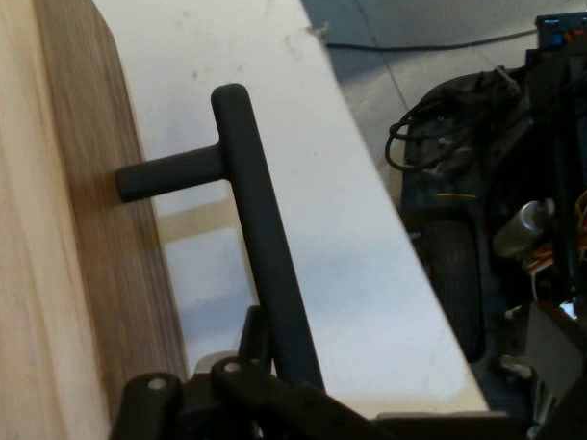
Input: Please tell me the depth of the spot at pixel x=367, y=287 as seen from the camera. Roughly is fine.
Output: 267 mm
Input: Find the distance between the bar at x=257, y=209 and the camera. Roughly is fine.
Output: 186 mm
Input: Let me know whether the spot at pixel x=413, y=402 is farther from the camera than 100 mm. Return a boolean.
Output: True
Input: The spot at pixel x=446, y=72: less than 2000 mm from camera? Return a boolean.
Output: True
